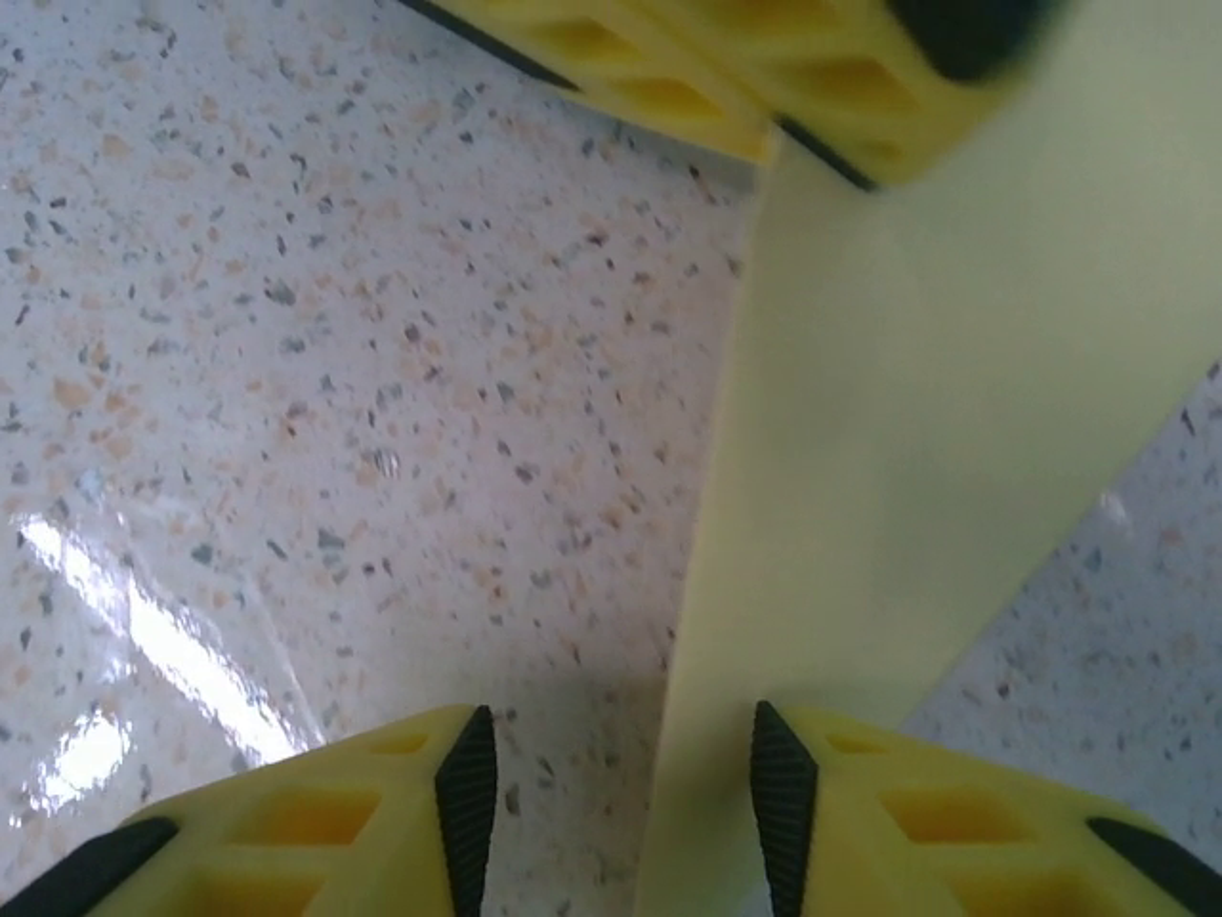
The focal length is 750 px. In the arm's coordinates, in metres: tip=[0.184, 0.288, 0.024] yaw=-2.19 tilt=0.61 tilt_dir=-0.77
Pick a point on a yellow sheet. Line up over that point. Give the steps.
Yellow sheet: at (961, 344)
Going straight down, the gripper lands at: (613, 719)
Offset right in the image ≈ 0.057 m
Offset up in the image ≈ 0.056 m
Image right, in the arm's axes = (cos(yaw), sin(yaw)) = (cos(-2.19), sin(-2.19)) = (-0.580, -0.814)
Image up, in the arm's axes = (-sin(yaw), cos(yaw)) = (0.814, -0.580)
Move = offset right · image right + offset up · image up = 0.057 · (-0.580, -0.814) + 0.056 · (0.814, -0.580) = (0.013, -0.079) m
Goal = tip + move = (0.184, 0.288) + (0.013, -0.079) = (0.197, 0.209) m
Distance to move = √(0.013² + (-0.079)²) = 0.080 m
Lined up to begin with (within 0.02 m)? 0.080 ≥ 0.02, so no
